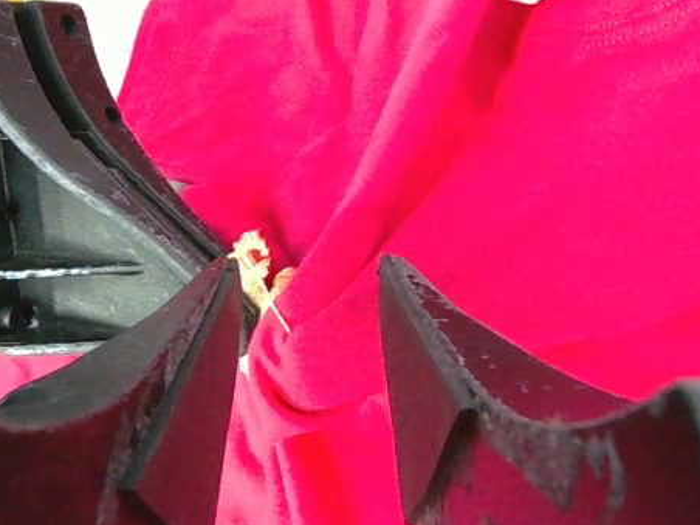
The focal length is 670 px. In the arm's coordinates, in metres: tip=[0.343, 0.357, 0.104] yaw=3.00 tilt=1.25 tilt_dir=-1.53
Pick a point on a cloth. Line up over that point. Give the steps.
Cloth: pixel (645, 155)
Spot straight below the gripper: (441, 320)
Offset right in the image: about 0.069 m
Offset up in the image: about 0.046 m
Image right, in the arm's axes = (cos(yaw), sin(yaw)) = (cos(3.00), sin(3.00)) = (-0.990, 0.141)
Image up, in the arm's axes = (-sin(yaw), cos(yaw)) = (-0.141, -0.990)
Move = offset right * image right + offset up * image up = 0.069 * (-0.990, 0.141) + 0.046 * (-0.141, -0.990) = (-0.075, -0.036) m
New position = tip + move = (0.343, 0.357) + (-0.075, -0.036) = (0.268, 0.321) m
Distance to move = sqrt((-0.075)^2 + (-0.036)^2) = 0.083 m
Lined up to begin with (within 0.02 m)? 0.083 >= 0.02, so no
